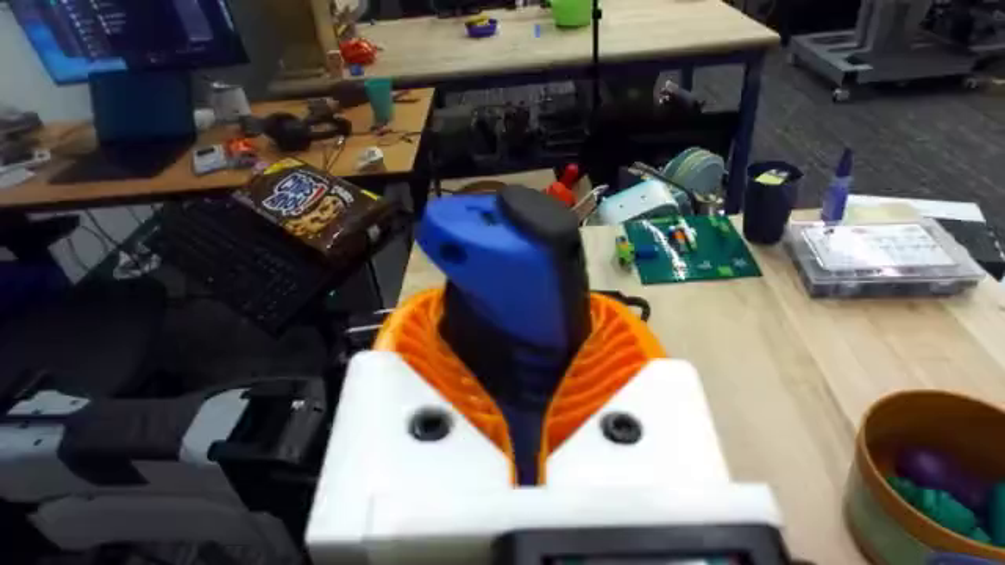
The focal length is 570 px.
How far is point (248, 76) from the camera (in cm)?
197.4
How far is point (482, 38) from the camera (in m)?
2.378
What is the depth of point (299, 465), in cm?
35.7
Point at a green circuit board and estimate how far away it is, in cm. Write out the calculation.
Location: (713, 259)
Edge pixels: (636, 252), (744, 244)
Size in the image = sqrt((744 - 636)^2 + (252 - 244)^2) = 108 px
True size ≈ 15.9 cm
Distance = focal length * true size / size in the image = 570 * 15.9 / 108 = 83.9 cm
